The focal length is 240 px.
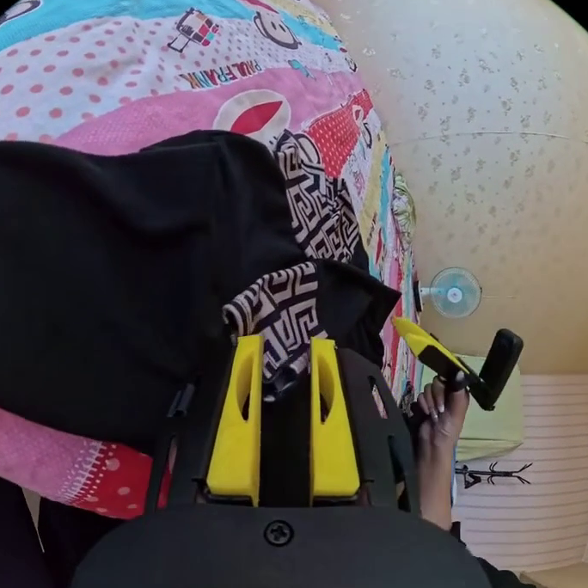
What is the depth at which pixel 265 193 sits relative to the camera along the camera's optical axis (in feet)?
0.635

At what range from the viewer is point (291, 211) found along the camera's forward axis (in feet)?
0.759

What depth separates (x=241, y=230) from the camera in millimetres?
165

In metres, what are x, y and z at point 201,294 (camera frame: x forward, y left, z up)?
(0.117, 0.046, 0.001)

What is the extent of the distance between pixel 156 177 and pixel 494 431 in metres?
2.737

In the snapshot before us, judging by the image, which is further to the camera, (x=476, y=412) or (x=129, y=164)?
(x=476, y=412)

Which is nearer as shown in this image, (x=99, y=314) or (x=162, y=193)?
(x=99, y=314)

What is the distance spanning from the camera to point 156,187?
0.340ft

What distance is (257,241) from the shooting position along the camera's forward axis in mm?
183

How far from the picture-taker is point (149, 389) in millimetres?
90

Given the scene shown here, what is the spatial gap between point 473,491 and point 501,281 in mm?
1932

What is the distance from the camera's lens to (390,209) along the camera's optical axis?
0.990 m

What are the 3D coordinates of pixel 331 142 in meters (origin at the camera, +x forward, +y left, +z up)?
(0.424, -0.070, 0.294)

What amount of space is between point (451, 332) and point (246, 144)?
7.987ft

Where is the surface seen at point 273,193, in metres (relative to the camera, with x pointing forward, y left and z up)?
(0.203, 0.017, 0.087)

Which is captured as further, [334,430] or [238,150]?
[238,150]

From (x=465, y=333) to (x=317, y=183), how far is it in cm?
233.3

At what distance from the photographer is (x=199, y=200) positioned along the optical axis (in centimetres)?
12.0

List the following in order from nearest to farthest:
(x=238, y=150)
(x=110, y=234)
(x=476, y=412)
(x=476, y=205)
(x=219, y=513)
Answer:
(x=219, y=513), (x=110, y=234), (x=238, y=150), (x=476, y=205), (x=476, y=412)

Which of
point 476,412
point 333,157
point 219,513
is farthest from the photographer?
point 476,412

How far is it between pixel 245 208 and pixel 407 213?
3.772 feet

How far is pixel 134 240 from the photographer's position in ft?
0.316
